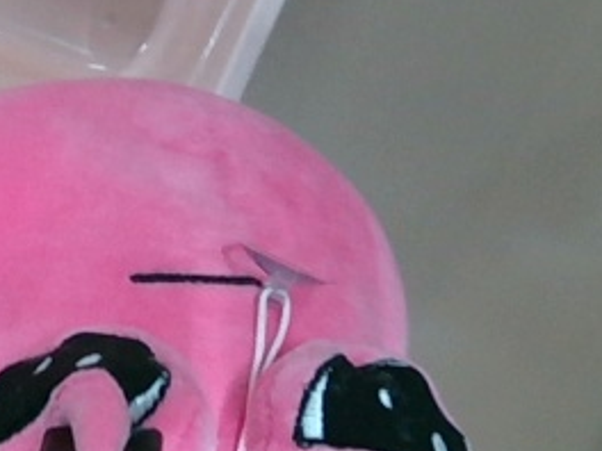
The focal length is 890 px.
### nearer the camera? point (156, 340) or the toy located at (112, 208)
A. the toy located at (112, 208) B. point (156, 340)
B. point (156, 340)

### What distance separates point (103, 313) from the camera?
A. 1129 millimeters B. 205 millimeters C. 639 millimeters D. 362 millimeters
B. 205 millimeters

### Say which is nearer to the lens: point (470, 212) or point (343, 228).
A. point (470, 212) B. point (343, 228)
B. point (343, 228)

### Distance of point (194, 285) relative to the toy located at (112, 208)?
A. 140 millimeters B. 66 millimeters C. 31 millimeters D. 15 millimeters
C. 31 millimeters

